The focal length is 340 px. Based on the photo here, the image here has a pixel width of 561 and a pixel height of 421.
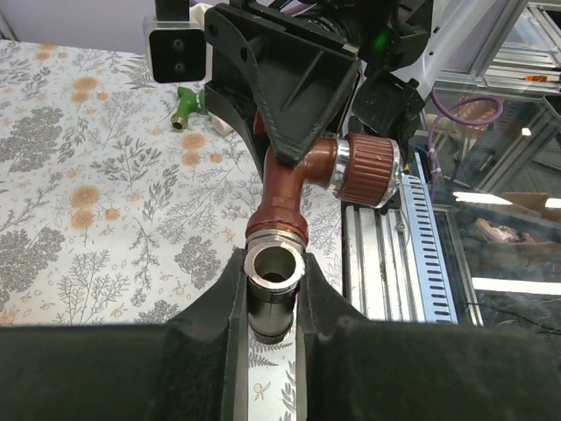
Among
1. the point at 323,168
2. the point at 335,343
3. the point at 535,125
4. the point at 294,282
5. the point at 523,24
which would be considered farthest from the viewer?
the point at 523,24

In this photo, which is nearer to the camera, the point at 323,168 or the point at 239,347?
the point at 239,347

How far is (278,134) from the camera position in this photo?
0.162m

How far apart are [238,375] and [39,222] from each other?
0.493 m

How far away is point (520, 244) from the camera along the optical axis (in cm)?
48.0

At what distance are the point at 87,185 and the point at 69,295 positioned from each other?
0.171 m

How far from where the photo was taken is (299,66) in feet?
0.652

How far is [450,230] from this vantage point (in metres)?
0.486

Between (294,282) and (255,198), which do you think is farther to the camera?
(255,198)

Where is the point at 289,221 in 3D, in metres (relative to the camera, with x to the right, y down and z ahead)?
(0.003, 0.003, 0.138)

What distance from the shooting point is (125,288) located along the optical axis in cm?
40.5

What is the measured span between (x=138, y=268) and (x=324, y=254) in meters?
0.237

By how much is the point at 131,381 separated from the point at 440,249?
0.492 metres

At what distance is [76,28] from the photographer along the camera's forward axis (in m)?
0.718

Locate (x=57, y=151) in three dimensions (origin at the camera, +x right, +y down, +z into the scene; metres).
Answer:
(-0.352, -0.100, 0.527)

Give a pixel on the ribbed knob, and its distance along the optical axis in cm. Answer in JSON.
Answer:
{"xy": [369, 169], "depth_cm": 16.7}

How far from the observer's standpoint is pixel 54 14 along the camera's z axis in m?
0.701

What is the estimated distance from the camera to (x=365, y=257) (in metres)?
0.450
